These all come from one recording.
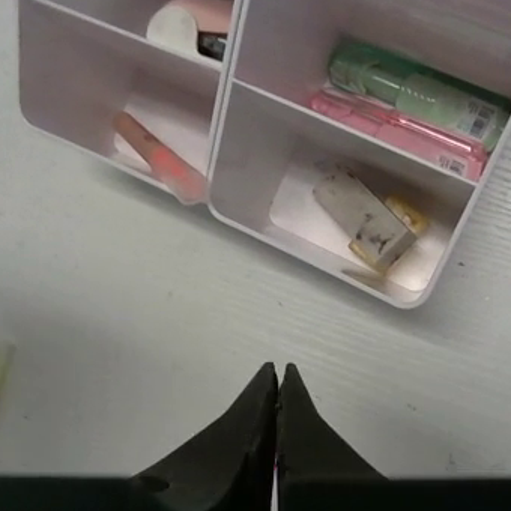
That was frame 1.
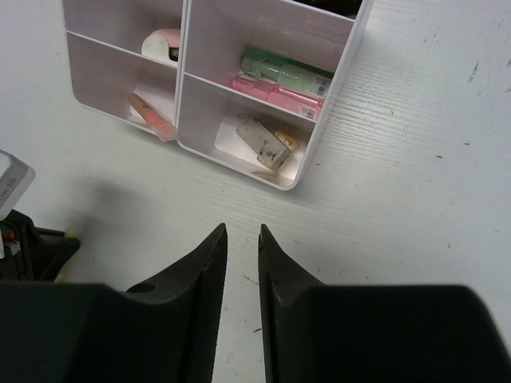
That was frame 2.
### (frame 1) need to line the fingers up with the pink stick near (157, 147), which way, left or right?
left

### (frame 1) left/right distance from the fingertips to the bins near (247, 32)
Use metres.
left: 0.014

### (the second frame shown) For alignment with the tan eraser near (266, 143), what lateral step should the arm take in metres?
right: 0.015

